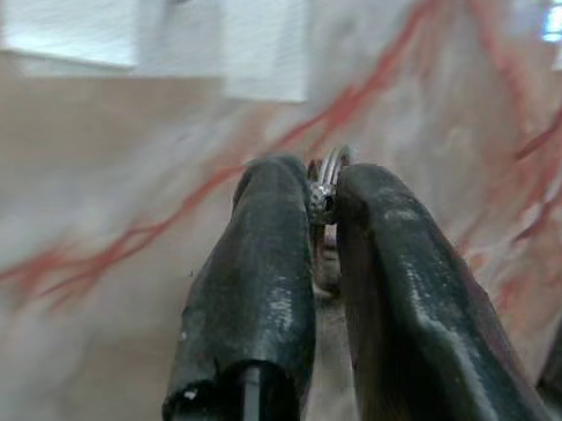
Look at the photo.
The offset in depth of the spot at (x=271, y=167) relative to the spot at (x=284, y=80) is -83 millimetres.
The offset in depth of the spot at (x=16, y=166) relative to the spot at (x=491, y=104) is -137 millimetres.
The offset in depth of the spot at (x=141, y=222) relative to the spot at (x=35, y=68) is 38 millimetres.
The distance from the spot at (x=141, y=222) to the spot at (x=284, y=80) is 73 millimetres.
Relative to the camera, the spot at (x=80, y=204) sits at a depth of 141 millimetres.
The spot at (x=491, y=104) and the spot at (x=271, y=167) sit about 218 millimetres from each other.
